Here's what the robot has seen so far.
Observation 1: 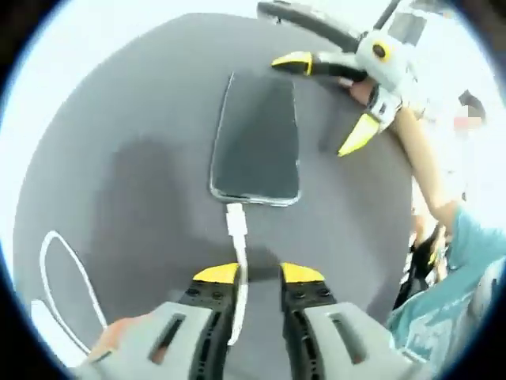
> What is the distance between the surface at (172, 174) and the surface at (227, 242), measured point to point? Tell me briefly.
7.3 cm or so.
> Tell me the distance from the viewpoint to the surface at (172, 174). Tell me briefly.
Around 12.8 cm.
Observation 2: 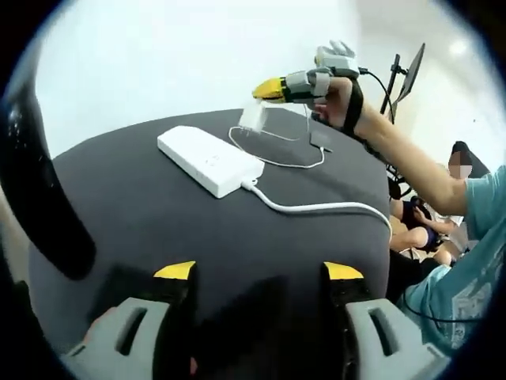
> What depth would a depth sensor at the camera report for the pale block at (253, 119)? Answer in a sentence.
It's roughly 25.8 cm from the lens.
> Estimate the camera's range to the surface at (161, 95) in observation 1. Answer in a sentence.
It's 14.9 cm away.
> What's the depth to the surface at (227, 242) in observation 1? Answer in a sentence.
Its depth is about 12.3 cm.
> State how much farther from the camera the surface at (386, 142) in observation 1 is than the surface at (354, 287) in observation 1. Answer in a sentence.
The gap is 8.1 cm.
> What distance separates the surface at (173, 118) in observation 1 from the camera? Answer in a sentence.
The depth is 14.3 cm.
